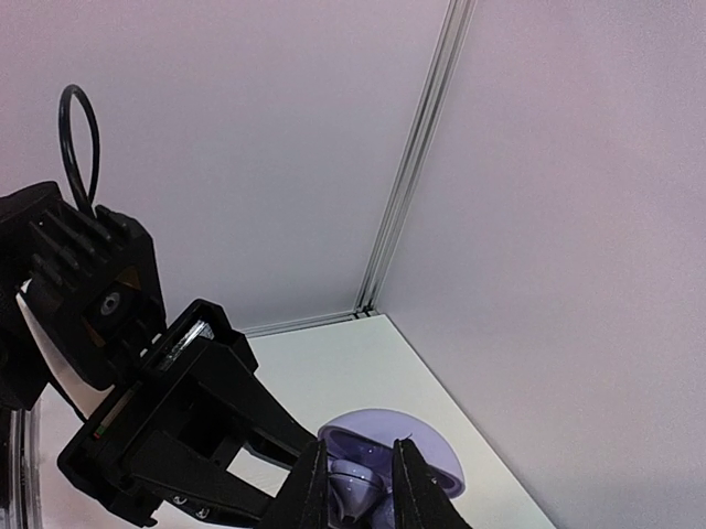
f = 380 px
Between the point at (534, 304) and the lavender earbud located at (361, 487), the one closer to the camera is the lavender earbud located at (361, 487).
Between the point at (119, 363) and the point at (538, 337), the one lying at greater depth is the point at (538, 337).
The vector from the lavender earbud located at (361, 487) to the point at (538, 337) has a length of 20 inches.
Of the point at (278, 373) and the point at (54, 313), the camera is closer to the point at (54, 313).
